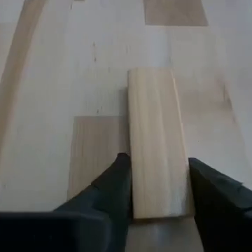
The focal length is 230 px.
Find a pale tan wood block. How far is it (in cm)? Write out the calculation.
Position in the image: (155, 140)
Edge pixels: (130, 144), (184, 141)
Apparent size = sqrt((184 - 130)**2 + (144 - 141)**2) = 54 px
True size ~ 2.4 cm
Distance from the camera = focal length * true size / apparent size = 230 * 2.4 / 54 = 10.2 cm
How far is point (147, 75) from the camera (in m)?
0.118
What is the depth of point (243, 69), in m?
0.138
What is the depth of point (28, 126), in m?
0.112
